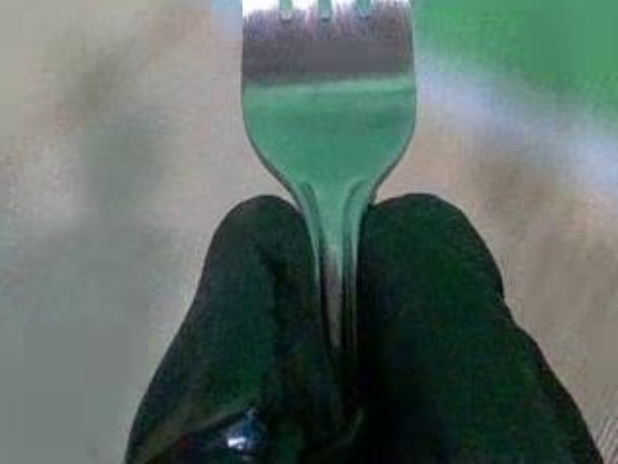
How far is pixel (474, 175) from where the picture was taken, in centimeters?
25.2
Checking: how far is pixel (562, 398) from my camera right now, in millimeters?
70
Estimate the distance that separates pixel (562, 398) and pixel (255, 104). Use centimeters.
5.7
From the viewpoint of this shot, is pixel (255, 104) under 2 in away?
no
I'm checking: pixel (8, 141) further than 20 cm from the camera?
yes
